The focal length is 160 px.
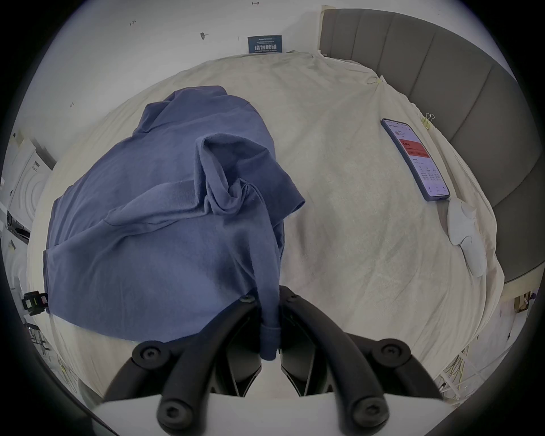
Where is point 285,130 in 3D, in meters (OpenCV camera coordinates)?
(0.017, -0.117, 0.195)

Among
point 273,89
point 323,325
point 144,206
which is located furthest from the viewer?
point 273,89

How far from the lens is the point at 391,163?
174 millimetres

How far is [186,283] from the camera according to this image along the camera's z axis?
0.131m

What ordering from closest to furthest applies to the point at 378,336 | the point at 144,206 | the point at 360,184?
the point at 378,336 < the point at 144,206 < the point at 360,184

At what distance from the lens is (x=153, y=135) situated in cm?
19.7

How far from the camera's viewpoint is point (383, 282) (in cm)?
12.1

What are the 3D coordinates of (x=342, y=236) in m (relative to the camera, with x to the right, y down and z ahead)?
(0.065, 0.017, 0.140)

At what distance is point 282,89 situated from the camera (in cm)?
25.4

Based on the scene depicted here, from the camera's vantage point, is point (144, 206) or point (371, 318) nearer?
point (371, 318)

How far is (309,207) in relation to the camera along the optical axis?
15.2cm

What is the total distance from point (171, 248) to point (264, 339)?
0.122 meters

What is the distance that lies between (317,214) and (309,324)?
104mm

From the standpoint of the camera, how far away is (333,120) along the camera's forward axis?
0.666 ft

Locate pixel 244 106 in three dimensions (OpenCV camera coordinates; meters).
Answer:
(-0.045, -0.180, 0.216)

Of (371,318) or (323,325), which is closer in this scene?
(323,325)

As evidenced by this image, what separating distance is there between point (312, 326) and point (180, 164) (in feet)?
0.682

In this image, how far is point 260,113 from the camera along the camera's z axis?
0.215 m

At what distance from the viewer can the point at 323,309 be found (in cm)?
11.6

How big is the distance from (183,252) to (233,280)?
0.056 m

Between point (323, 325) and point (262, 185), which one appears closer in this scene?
point (323, 325)

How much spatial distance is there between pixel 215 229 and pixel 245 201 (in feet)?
0.140

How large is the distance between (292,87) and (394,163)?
0.803ft
